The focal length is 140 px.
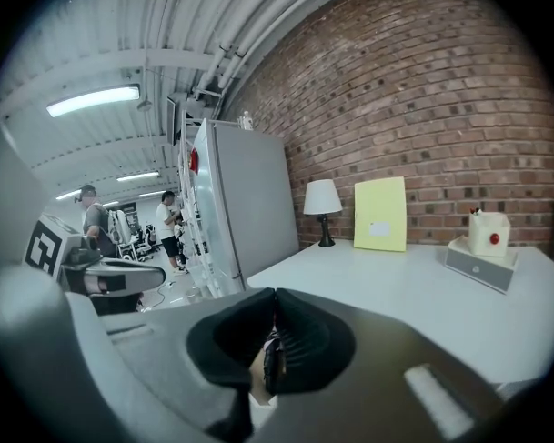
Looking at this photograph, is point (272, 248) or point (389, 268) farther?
point (272, 248)

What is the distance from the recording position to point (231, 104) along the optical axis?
1.506 meters

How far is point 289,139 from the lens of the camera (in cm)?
96.1

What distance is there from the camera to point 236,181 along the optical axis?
2.309 ft

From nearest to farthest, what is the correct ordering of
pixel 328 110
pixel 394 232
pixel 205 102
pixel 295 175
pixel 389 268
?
pixel 389 268 → pixel 394 232 → pixel 328 110 → pixel 295 175 → pixel 205 102

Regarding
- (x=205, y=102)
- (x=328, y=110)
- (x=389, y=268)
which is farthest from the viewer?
(x=205, y=102)

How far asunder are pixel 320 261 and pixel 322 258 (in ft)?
0.095

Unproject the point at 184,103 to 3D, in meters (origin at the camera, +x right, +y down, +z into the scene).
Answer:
(-1.225, -1.571, 1.259)

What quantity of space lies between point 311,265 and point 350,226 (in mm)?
373

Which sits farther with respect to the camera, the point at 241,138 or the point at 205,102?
the point at 205,102

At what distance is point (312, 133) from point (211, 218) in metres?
0.836

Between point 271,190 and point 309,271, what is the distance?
552mm

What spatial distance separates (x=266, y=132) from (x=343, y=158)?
785 mm

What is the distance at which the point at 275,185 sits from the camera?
35.04 inches

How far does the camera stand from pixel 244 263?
73.1cm

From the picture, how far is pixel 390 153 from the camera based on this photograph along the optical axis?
0.510 metres

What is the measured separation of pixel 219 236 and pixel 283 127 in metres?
0.951

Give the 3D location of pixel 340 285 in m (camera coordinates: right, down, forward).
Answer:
(0.206, 0.206, 0.400)

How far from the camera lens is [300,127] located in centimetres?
86.1

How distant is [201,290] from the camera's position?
156.9cm

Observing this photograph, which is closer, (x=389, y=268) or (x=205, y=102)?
(x=389, y=268)

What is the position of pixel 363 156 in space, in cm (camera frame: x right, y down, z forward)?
(45.6, -34.3, 61.5)

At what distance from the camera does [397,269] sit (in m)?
0.380
